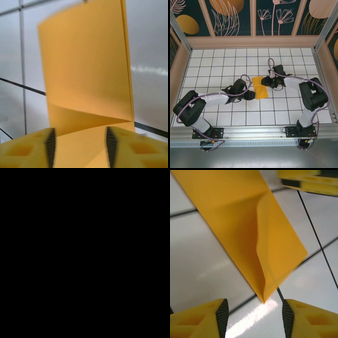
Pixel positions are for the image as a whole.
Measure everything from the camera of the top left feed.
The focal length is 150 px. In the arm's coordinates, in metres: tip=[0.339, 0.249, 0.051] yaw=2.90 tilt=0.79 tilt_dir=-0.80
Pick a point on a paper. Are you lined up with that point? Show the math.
Paper: pixel (85, 72)
Going straight down, the gripper lands at: (107, 120)
Offset right in the image: about -0.021 m
Offset up in the image: about 0.039 m
Image right, in the arm's axes = (cos(yaw), sin(yaw)) = (cos(2.90), sin(2.90)) = (-0.971, 0.239)
Image up, in the arm's axes = (-sin(yaw), cos(yaw)) = (-0.239, -0.971)
Move = offset right * image right + offset up * image up = -0.021 * (-0.971, 0.239) + 0.039 * (-0.239, -0.971) = (0.011, -0.043) m
Goal = tip + move = (0.339, 0.249) + (0.011, -0.043) = (0.350, 0.206) m
Length of the move = sqrt(0.011^2 + (-0.043)^2) = 0.044 m
Lined up (within 0.02 m)? 0.044 >= 0.02, so no
